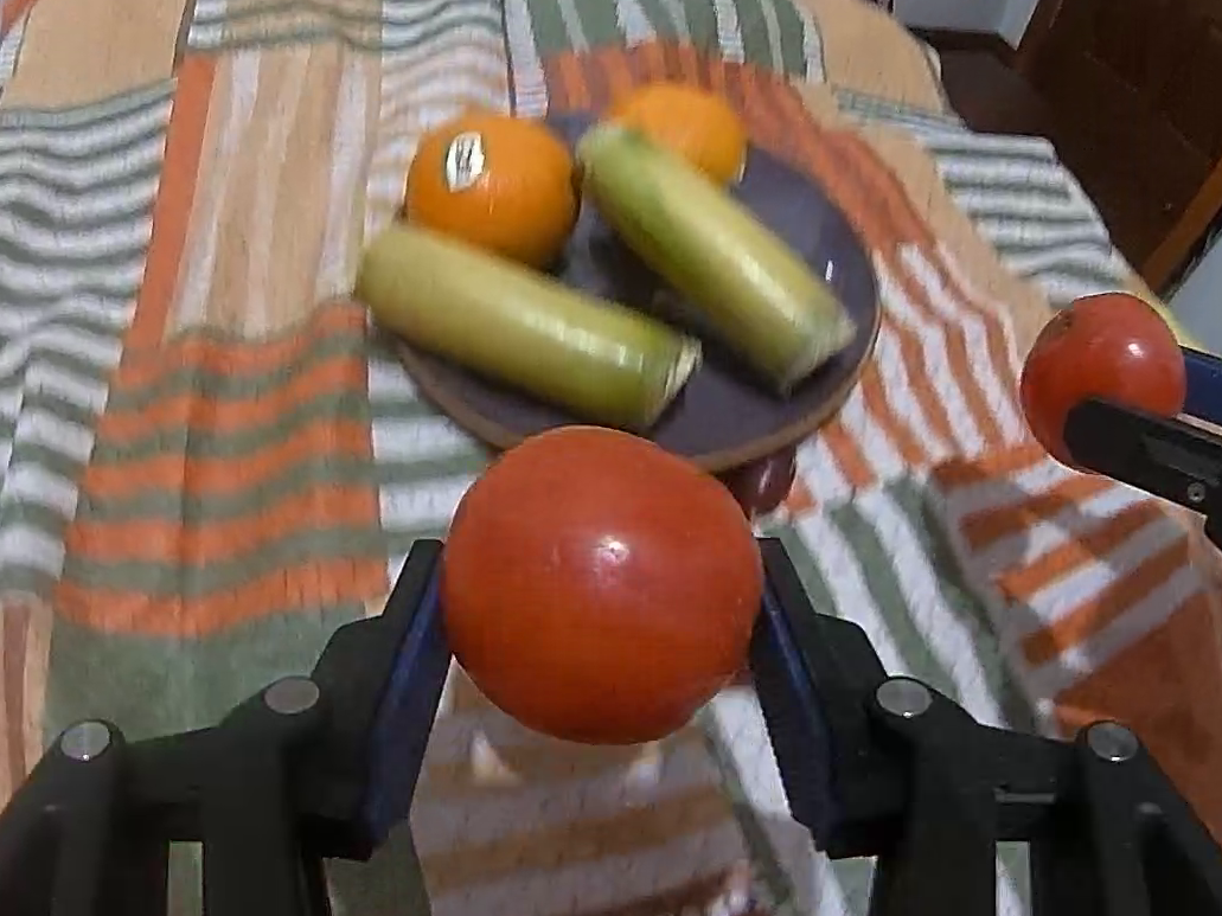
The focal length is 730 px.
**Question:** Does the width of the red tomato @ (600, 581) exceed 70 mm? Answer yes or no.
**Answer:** No

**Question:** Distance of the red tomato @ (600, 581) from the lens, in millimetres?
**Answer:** 93 mm

